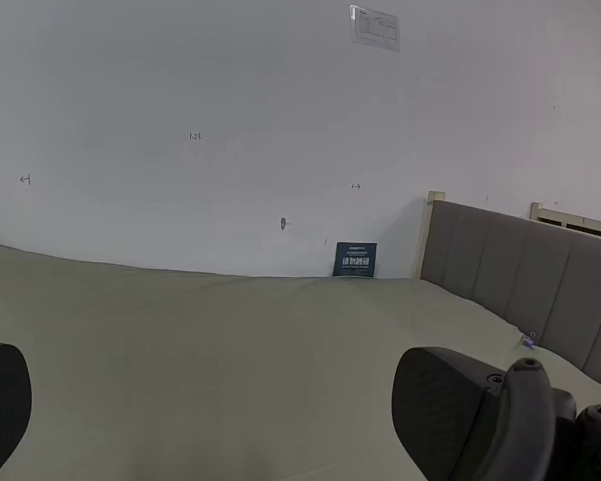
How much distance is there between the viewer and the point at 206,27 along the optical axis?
0.938 m

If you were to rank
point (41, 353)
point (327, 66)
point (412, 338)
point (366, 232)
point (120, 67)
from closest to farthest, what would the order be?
point (41, 353)
point (412, 338)
point (120, 67)
point (327, 66)
point (366, 232)

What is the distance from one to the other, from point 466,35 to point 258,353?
5.192 feet

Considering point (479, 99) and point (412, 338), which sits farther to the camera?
point (479, 99)

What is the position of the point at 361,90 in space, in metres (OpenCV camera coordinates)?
(0.253, -0.552, 1.157)

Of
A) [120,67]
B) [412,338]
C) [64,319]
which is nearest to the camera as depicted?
[64,319]

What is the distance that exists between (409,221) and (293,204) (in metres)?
0.514

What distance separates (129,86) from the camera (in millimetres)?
913

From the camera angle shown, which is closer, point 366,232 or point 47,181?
point 47,181

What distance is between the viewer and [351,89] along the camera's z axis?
114.6 cm

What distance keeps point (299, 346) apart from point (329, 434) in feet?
0.869

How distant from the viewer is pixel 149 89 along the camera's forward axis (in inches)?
36.94

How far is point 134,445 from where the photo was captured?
1.166 feet

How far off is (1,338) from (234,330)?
0.512 m

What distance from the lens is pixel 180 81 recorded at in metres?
0.962

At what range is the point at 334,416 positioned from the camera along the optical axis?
50.5 centimetres

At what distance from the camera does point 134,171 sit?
0.992m

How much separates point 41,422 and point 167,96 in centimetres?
100.8

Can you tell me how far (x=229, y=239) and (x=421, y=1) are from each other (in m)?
1.319

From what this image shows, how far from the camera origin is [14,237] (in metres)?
0.907

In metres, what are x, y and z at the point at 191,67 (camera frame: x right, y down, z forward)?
(-0.355, -0.591, 0.960)

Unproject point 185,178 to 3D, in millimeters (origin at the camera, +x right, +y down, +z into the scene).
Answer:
(-390, -208, 1049)

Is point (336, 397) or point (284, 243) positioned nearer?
point (336, 397)
